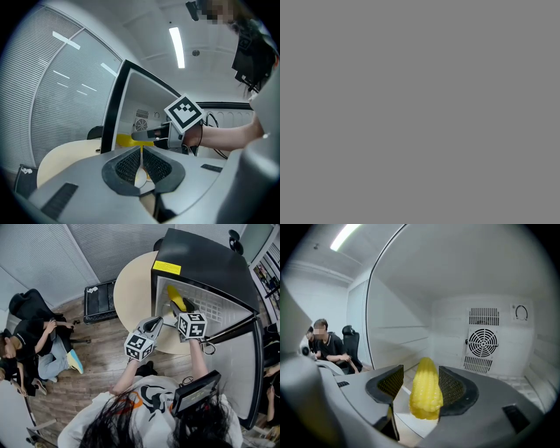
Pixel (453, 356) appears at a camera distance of twenty centimetres.
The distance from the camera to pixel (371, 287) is nine centimetres.
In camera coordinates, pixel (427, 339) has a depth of twenty-three centimetres.
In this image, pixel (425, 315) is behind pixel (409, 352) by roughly three centimetres.
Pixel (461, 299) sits sixteen centimetres from the camera.
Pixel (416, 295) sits sixteen centimetres from the camera.
